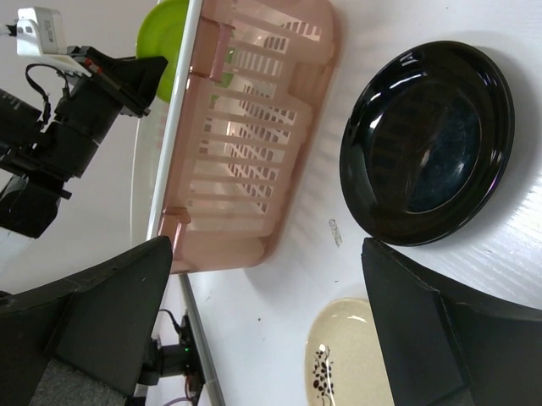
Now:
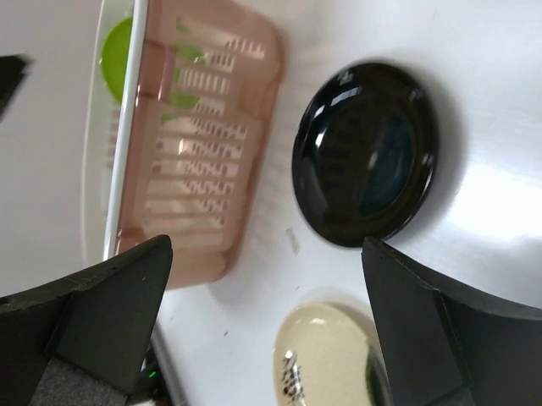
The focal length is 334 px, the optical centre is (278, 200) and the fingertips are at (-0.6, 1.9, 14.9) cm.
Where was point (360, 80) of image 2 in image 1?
[425, 65]
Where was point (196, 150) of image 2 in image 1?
[243, 134]
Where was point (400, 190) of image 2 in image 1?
[459, 188]
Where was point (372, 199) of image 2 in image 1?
[425, 195]
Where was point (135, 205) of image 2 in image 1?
[180, 185]
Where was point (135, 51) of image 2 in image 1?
[191, 28]
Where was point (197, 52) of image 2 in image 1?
[252, 33]
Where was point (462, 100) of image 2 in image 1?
out of view
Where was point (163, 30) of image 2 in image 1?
[219, 7]
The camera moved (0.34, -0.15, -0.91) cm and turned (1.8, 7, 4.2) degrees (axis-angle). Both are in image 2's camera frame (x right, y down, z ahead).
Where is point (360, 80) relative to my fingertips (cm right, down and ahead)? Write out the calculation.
In image 1: (425, 65)
Lens distortion: small
Corrected for the turn = (425, 65) rotated by (-1.8, -7, -4.2) degrees = (368, 74)
Shift in x = 368 − 360 = 8 px, too small to triangulate
Depth by eye ≈ 26.6 cm
Right of the camera = (x − centre x) × depth / focal length = (360 − 278) × 26.6 / 334 = 6.5 cm
Down from the camera = (y − centre y) × depth / focal length = (80 − 200) × 26.6 / 334 = -9.6 cm
From the fingertips = (right, down, depth) − fingertips = (6.5, -9.6, 26.6) − (-0.6, 1.9, 14.9) = (7.1, -11.5, 11.7) cm
Would closing now pinch that exact spot? no
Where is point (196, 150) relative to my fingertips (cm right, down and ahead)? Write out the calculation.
In image 1: (243, 134)
Lens distortion: small
Corrected for the turn = (243, 134) rotated by (-1.8, -7, -4.2) degrees = (197, 148)
Shift in y = 148 − 150 = -2 px, too small to triangulate
Depth by eye ≈ 34.4 cm
Right of the camera = (x − centre x) × depth / focal length = (196 − 278) × 34.4 / 334 = -8.4 cm
Down from the camera = (y − centre y) × depth / focal length = (150 − 200) × 34.4 / 334 = -5.1 cm
From the fingertips = (right, down, depth) − fingertips = (-8.4, -5.1, 34.4) − (-0.6, 1.9, 14.9) = (-7.8, -7.0, 19.5) cm
Would closing now pinch that exact spot? no
